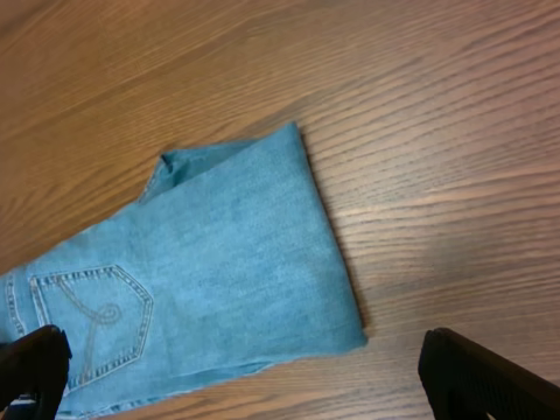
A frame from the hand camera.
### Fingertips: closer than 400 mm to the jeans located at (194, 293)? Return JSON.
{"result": true}

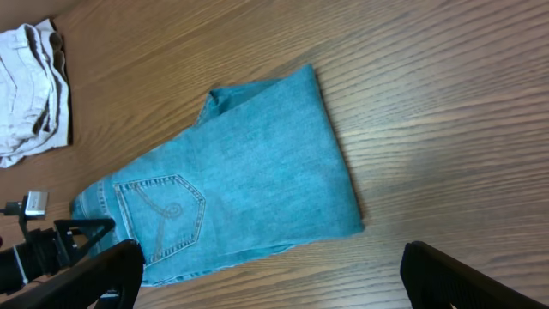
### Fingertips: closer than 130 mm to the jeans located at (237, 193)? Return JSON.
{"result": false}

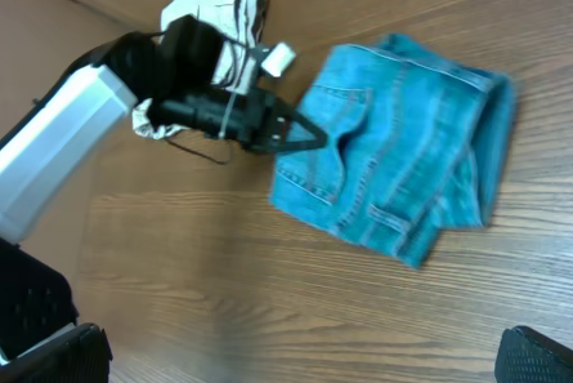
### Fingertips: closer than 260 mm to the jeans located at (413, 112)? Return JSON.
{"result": false}

